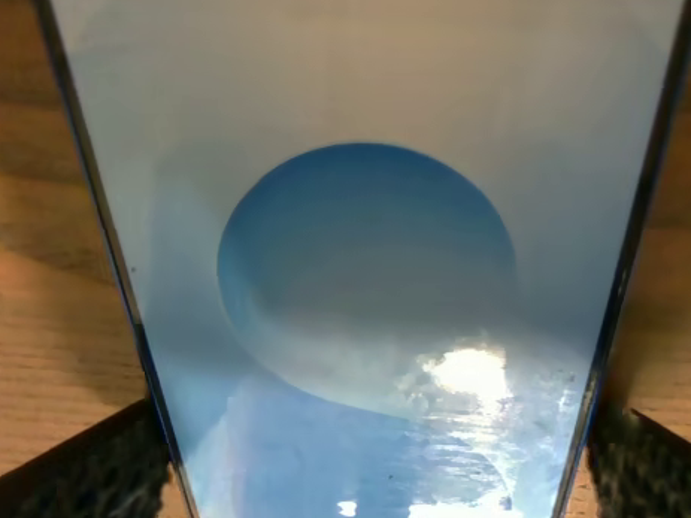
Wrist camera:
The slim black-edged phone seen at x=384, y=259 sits 0.069 metres from the camera.
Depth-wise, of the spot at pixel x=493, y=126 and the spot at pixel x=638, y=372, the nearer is the spot at pixel x=493, y=126.
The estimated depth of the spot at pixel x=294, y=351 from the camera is 0.078 metres.
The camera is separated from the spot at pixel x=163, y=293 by 0.075 metres.
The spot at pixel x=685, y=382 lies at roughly 0.086 metres from the camera.
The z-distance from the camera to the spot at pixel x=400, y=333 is 0.075 metres.
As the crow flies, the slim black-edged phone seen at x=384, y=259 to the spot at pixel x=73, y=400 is 0.071 metres.
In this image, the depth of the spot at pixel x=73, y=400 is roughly 0.098 metres.
